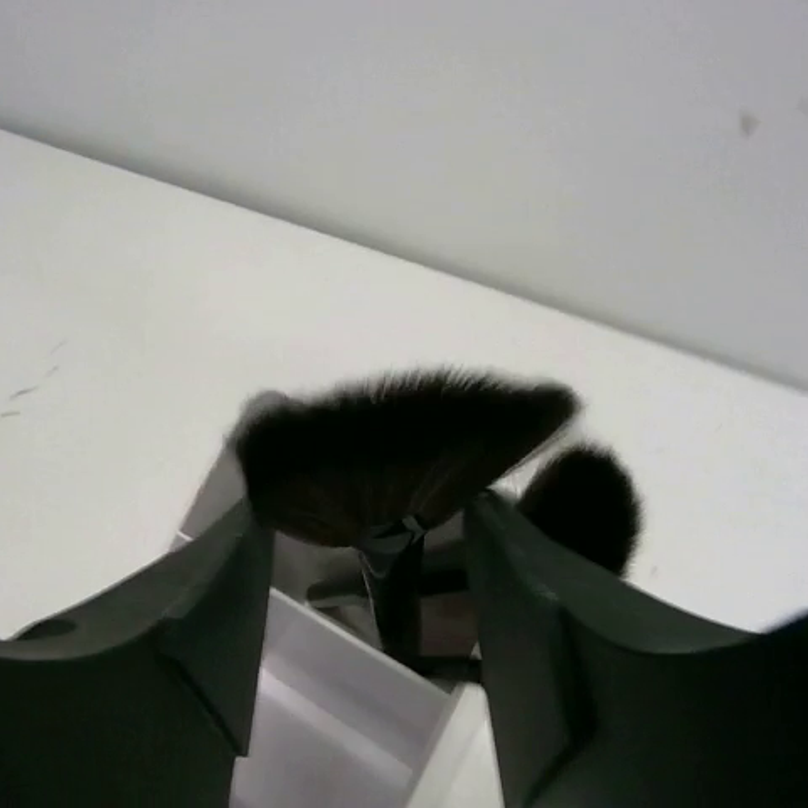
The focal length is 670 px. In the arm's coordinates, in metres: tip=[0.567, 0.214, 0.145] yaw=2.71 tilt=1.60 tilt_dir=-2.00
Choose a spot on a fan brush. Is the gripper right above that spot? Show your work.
Fan brush: at (367, 463)
Where the gripper would land: (370, 508)
Gap right in the image ~ 0.000 m
Gap up in the image ~ 0.001 m
Image right, in the arm's axes = (cos(yaw), sin(yaw)) = (cos(2.71), sin(2.71)) = (-0.908, 0.418)
Image up, in the arm's axes = (-sin(yaw), cos(yaw)) = (-0.418, -0.908)
Move = gap right * image right + gap up * image up = 0.000 * (-0.908, 0.418) + 0.001 * (-0.418, -0.908) = (0.000, -0.001) m
Target = tip + move = (0.567, 0.214) + (0.000, -0.001) = (0.567, 0.213) m
Distance to move = sqrt(0.000**2 + (-0.001)**2) = 0.001 m
Lined up (within 0.02 m)? 0.001 < 0.02, so yes
